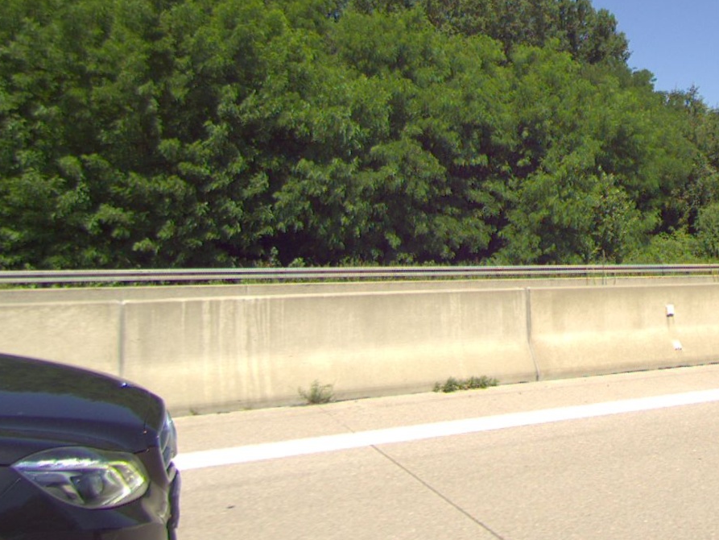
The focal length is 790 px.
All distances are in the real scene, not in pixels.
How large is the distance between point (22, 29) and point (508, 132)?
65.7 ft

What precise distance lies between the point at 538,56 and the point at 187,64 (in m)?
19.9

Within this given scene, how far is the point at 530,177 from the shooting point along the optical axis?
3342cm

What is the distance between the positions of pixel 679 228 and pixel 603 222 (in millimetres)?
7430

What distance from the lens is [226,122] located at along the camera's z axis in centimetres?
2864

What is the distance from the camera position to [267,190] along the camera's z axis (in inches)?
1205

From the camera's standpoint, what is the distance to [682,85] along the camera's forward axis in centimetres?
6639

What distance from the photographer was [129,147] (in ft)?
89.0

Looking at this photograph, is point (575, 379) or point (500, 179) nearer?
point (575, 379)

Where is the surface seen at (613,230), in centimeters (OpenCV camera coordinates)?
(1215, -176, 3661)

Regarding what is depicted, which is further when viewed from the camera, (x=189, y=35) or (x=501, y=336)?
(x=189, y=35)

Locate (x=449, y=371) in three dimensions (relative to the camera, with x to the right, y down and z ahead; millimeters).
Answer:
(805, 859, 7034)

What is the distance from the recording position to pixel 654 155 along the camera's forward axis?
39.5m

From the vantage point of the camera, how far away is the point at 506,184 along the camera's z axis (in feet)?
120

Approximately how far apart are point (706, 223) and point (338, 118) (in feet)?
70.7

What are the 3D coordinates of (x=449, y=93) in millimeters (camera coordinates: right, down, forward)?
(3857, -7248, 33562)

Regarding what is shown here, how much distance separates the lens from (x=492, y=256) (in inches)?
1380

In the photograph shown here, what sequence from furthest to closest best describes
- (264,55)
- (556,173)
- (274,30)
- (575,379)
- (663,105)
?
(663,105)
(556,173)
(274,30)
(264,55)
(575,379)

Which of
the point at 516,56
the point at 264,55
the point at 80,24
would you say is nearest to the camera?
the point at 80,24

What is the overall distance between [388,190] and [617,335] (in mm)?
25043

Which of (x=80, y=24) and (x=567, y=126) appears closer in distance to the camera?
(x=80, y=24)

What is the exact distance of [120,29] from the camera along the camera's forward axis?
26738mm

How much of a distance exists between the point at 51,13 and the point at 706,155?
38.6 metres
